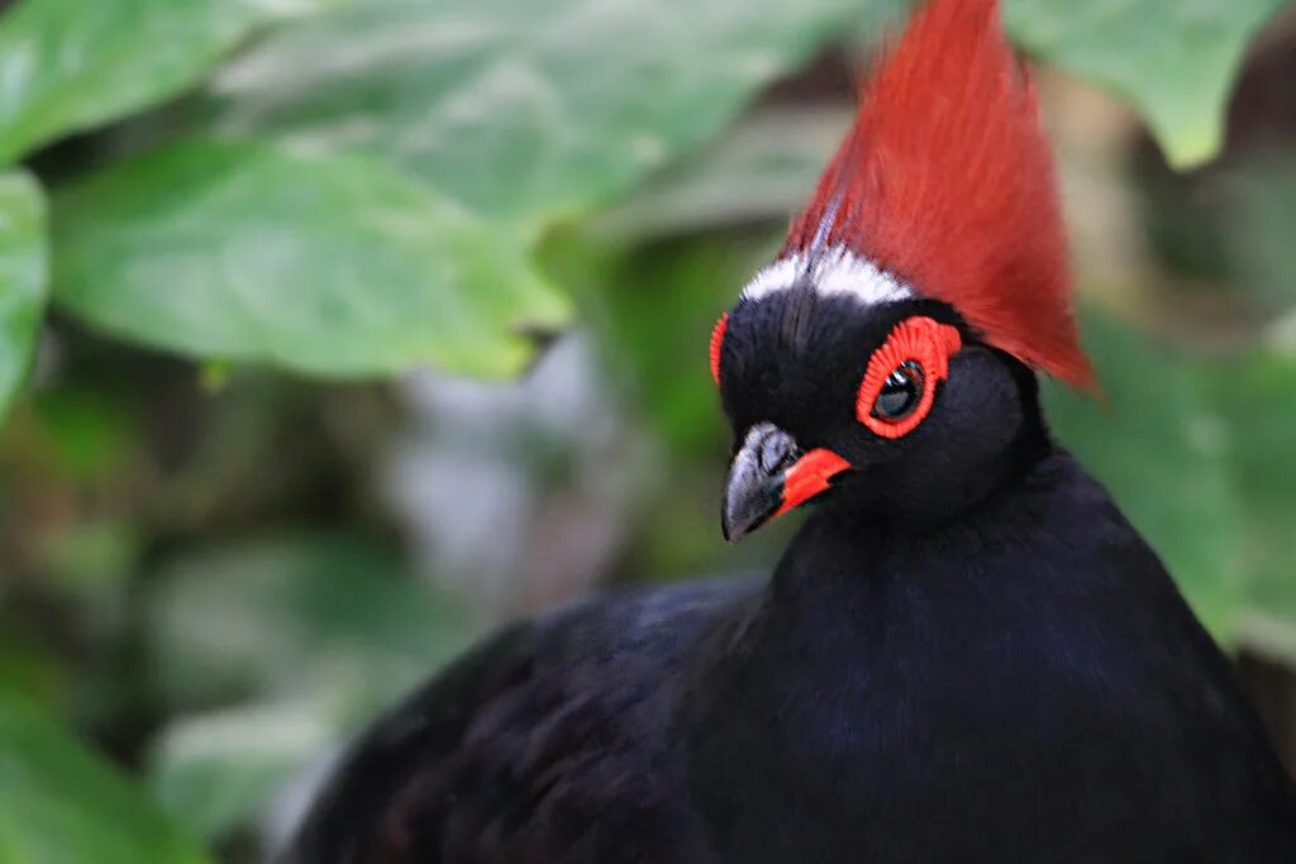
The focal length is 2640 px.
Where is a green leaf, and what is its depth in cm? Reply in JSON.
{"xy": [295, 266], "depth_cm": 51.0}
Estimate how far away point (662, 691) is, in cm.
47.5
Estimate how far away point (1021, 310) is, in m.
0.429
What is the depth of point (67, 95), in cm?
51.3
